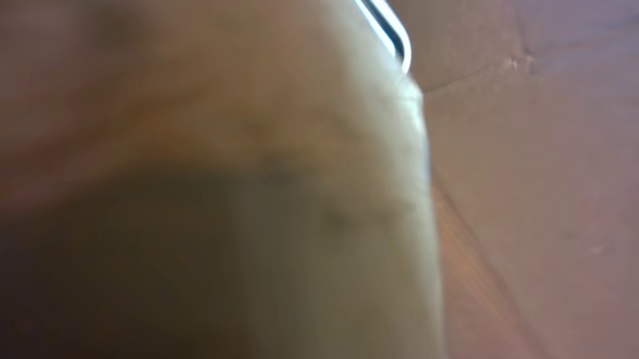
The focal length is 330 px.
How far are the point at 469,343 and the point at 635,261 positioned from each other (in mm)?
173

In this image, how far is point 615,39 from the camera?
0.638 feet

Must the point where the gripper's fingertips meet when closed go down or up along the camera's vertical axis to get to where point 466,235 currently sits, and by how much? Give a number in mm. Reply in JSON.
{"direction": "down", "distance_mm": 30}

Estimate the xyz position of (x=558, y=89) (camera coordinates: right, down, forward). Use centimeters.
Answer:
(17.5, -6.4, 23.2)

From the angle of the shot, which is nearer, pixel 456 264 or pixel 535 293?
pixel 456 264

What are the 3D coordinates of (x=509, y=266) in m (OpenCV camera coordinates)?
(0.243, 0.112, 0.405)

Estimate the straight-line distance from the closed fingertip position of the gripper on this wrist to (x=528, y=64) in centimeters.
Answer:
23.8

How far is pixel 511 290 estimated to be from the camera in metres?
0.41

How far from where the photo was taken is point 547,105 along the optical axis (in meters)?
0.24

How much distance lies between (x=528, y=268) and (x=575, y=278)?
0.150ft

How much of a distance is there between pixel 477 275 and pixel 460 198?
92 millimetres

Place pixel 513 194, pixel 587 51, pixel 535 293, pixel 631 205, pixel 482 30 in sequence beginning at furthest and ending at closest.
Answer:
1. pixel 535 293
2. pixel 513 194
3. pixel 631 205
4. pixel 482 30
5. pixel 587 51

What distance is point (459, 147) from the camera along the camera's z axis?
12.85 inches

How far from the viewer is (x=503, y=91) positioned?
0.26 metres

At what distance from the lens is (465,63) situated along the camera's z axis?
0.26 meters

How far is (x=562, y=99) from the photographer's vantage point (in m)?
0.23

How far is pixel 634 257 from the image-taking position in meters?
0.29

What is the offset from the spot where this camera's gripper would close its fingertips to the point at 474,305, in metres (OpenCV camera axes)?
(0.179, 0.110, 0.269)

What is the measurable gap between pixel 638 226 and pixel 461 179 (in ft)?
0.47

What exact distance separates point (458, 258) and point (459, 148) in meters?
0.12

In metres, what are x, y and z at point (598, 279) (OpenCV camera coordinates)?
(0.291, 0.105, 0.331)

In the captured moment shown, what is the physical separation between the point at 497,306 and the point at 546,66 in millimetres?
289

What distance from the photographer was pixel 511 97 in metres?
0.26

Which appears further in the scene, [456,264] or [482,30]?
[456,264]

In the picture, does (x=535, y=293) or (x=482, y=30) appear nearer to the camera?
(x=482, y=30)

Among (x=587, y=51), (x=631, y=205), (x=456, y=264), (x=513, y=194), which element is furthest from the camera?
(x=456, y=264)
